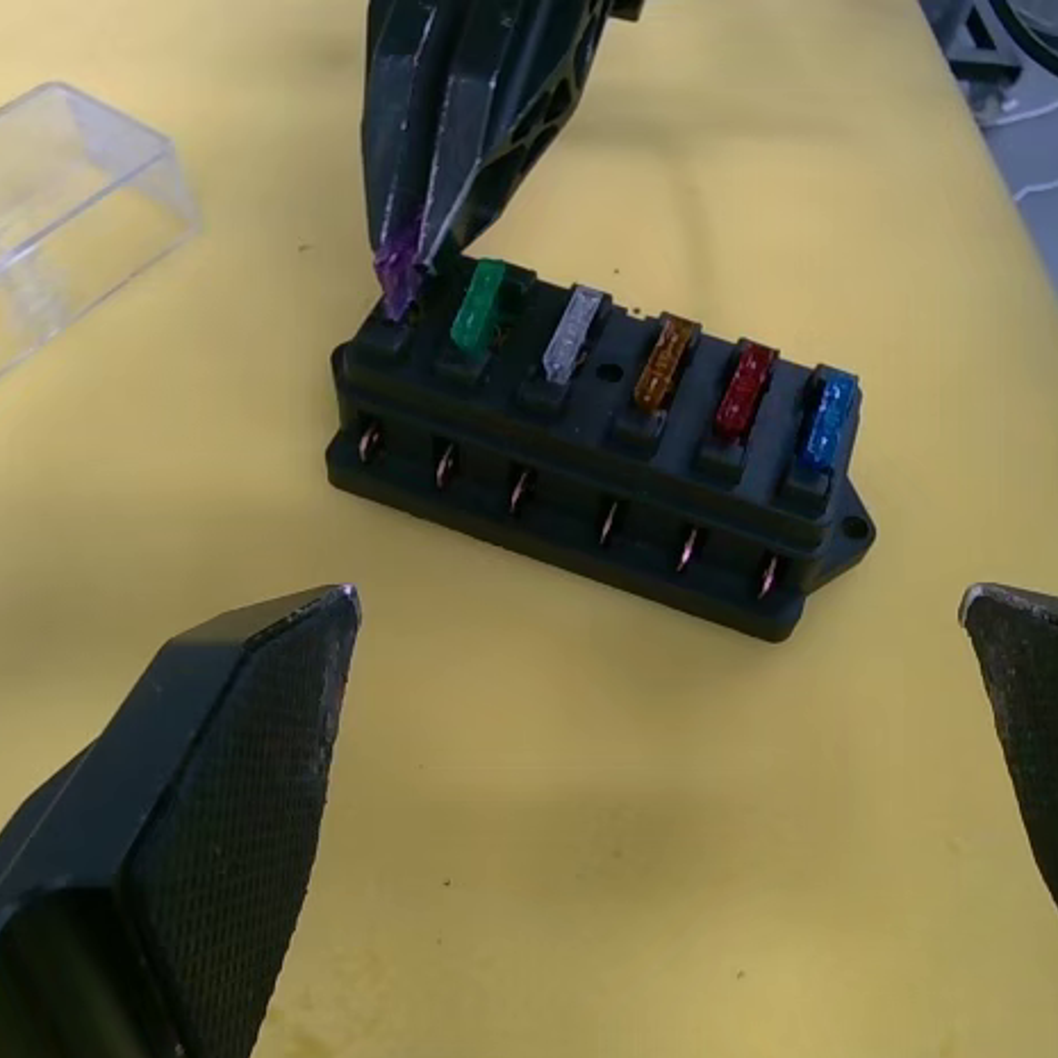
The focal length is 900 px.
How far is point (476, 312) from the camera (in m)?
0.16
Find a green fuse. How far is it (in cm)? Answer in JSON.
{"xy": [476, 317], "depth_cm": 16.0}
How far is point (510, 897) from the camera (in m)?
0.14
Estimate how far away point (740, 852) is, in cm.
14.6
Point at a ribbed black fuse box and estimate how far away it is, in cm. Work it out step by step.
Position in the image: (663, 460)
Edge pixels: (337, 350), (875, 529)
Size in pixels = √((875 - 337)² + (529 - 350)²) = 567 px
Actual size ≈ 10.9 cm
Depth = focal length × actual size / size in pixels = 900 × 10.9 / 567 = 17.3 cm
